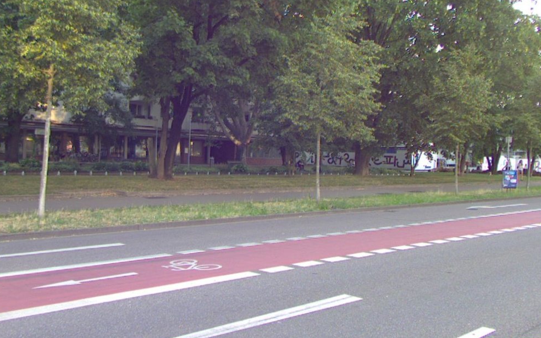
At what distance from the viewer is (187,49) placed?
56.7 ft

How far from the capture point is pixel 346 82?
18579 mm

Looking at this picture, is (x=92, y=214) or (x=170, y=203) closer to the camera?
(x=92, y=214)

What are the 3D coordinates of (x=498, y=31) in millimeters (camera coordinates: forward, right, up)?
(31121, 12055, 7134)

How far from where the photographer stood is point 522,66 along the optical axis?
4075cm

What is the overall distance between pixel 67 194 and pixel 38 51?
21.0 ft

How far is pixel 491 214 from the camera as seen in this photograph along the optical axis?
1757 centimetres

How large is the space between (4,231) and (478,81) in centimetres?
2308

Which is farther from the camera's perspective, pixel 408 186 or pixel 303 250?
pixel 408 186

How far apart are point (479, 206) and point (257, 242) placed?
1286cm

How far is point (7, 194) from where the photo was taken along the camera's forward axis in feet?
50.2

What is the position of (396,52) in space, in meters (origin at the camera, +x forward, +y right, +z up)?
(27.72, 6.07, 5.50)

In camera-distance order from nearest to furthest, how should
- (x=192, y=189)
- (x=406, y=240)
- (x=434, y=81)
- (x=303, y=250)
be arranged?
1. (x=303, y=250)
2. (x=406, y=240)
3. (x=192, y=189)
4. (x=434, y=81)

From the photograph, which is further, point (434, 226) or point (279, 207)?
point (279, 207)

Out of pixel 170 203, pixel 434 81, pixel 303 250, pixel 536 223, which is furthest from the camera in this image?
pixel 434 81

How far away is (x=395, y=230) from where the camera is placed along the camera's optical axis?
502 inches

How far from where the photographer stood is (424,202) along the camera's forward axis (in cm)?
2155

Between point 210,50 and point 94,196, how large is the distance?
5909 mm

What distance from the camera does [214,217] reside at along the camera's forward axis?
45.2ft

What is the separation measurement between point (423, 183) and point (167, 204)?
2089 centimetres

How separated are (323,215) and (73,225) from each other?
7.60 meters

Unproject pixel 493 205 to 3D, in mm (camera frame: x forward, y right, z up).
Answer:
(21486, 8146, -1300)

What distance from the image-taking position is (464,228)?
44.1 feet
